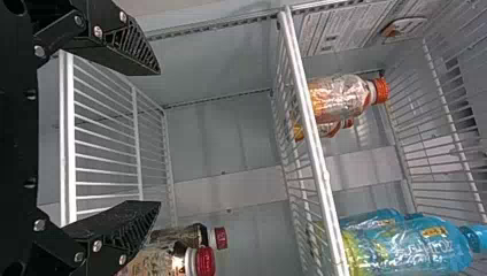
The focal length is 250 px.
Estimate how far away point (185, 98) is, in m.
0.599
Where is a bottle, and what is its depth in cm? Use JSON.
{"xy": [344, 94], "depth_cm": 33.7}
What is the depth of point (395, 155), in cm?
59.3
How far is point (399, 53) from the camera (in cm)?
54.1
